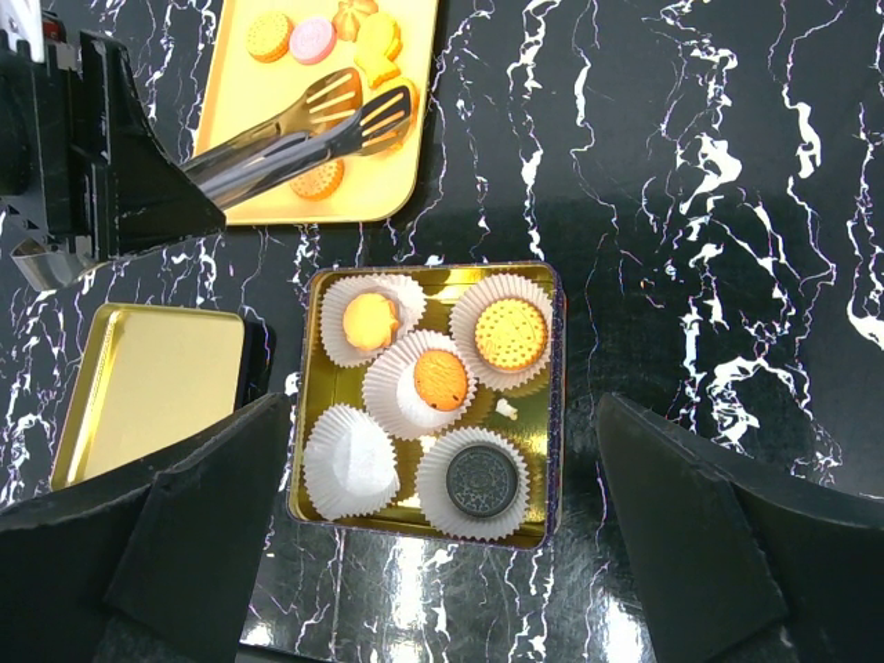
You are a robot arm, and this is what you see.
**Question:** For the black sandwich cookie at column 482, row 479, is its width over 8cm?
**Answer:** no

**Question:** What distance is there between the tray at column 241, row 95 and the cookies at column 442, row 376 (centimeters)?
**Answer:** 33.8

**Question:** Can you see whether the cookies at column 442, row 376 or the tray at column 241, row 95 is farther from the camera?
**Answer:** tray

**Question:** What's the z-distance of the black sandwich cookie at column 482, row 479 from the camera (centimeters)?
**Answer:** 34.9

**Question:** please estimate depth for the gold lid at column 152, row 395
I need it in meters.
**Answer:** 0.466

